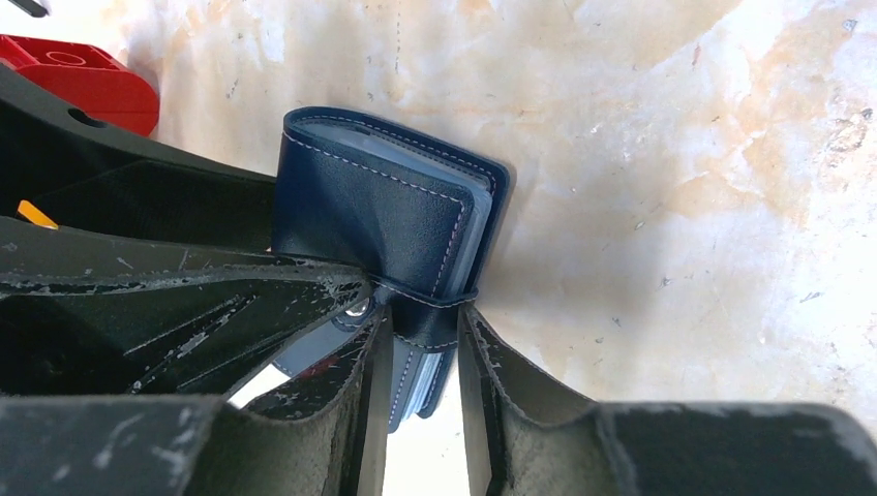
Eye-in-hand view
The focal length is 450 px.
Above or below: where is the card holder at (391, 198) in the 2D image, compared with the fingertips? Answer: The card holder at (391, 198) appears above the fingertips in the 2D image.
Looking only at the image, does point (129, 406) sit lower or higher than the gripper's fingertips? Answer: In the image, point (129, 406) appears lower than the gripper's fingertips.
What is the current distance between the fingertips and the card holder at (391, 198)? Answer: Around 40 millimeters to the card holder at (391, 198).
